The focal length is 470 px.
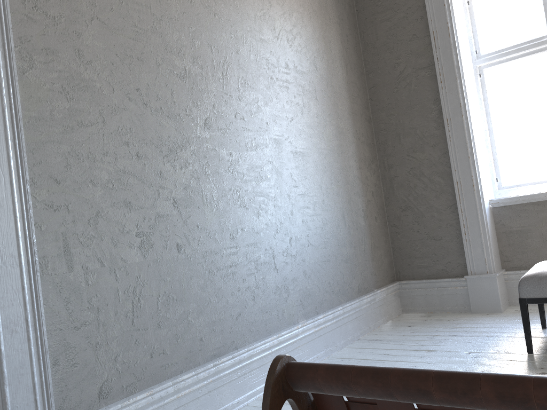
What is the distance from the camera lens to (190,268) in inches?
92.8

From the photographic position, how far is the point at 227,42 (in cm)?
284

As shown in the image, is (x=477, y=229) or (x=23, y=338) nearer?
(x=23, y=338)

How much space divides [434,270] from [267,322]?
1.91m

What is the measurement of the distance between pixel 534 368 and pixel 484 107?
2469mm

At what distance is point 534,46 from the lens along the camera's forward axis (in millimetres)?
3914

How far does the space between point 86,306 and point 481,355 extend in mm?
2173

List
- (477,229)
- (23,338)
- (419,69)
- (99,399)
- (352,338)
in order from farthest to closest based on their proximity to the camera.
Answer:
(419,69)
(477,229)
(352,338)
(99,399)
(23,338)

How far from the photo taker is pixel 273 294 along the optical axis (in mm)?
2855

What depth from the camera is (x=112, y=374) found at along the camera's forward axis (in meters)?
1.94

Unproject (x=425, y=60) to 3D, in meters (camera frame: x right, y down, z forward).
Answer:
(1.13, -1.24, 4.07)

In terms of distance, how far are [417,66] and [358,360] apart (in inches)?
100.0

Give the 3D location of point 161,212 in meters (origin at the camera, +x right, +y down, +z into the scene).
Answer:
(-0.63, 0.03, 2.26)

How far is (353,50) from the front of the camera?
168 inches

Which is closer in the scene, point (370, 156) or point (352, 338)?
point (352, 338)

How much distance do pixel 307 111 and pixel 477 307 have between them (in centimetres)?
209

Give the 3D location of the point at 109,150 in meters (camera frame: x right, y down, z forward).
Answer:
(-0.81, -0.24, 2.08)

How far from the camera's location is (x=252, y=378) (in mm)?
2583

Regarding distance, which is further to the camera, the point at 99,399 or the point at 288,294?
the point at 288,294

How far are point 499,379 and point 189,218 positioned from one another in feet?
6.72

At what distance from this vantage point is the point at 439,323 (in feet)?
12.1

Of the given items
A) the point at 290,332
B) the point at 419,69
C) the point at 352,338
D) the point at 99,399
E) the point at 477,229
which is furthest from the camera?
the point at 419,69

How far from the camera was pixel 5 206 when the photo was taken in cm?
167
